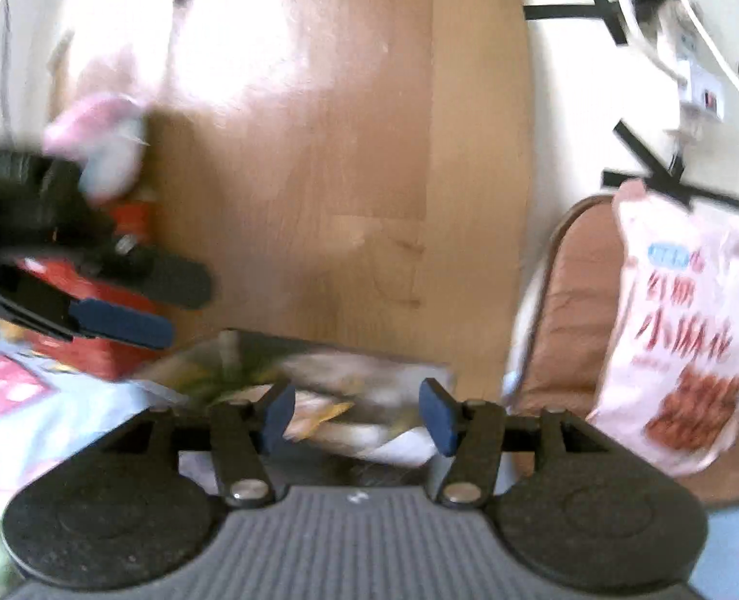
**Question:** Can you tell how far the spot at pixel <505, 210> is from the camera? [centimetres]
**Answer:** 29.3 centimetres

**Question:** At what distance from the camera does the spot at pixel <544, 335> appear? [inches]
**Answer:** 12.5 inches

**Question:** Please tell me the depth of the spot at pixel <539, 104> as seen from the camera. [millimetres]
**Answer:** 265 millimetres

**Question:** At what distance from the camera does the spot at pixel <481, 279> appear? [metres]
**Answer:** 0.324 metres

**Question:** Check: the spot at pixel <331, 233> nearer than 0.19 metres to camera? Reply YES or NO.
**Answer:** NO

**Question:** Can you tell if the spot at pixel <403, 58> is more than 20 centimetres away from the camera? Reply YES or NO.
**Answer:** YES

